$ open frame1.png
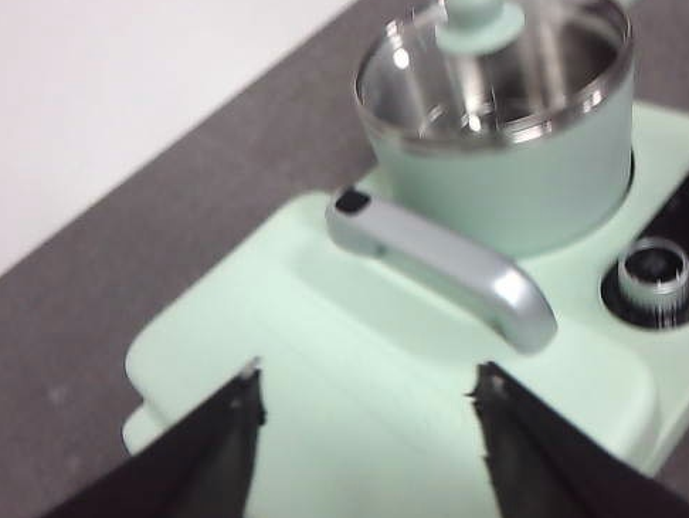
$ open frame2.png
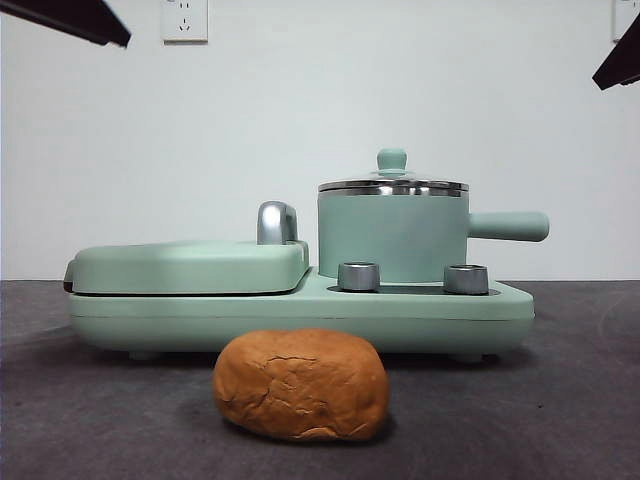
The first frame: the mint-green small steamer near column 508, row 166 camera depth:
32 cm
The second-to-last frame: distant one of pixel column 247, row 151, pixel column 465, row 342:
pixel column 247, row 151
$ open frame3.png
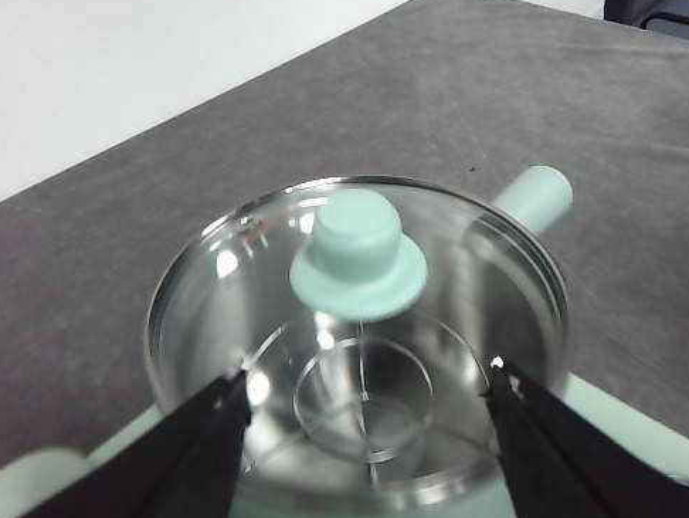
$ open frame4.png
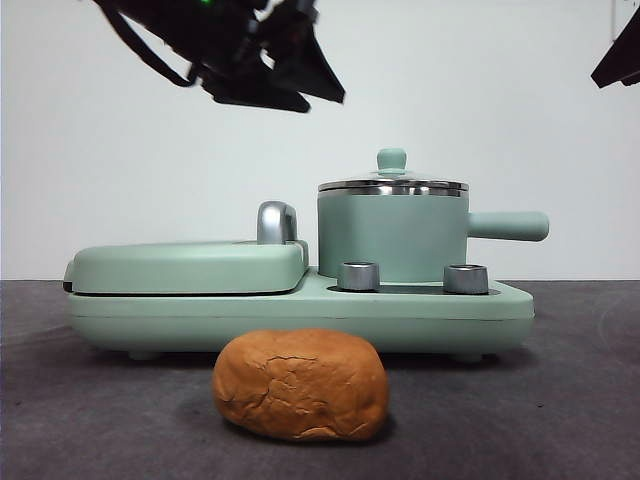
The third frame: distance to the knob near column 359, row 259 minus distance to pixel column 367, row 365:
-8 cm
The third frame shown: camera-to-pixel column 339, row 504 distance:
19 cm
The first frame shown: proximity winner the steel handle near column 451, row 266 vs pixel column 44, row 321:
the steel handle near column 451, row 266
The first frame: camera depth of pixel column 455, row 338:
31 cm
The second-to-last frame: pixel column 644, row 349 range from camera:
40 cm
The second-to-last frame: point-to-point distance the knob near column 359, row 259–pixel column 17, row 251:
38 cm
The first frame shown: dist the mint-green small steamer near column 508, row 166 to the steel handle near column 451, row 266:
7 cm
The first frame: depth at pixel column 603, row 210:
36 cm
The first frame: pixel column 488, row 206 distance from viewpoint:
34 cm
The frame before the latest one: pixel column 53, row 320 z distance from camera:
45 cm
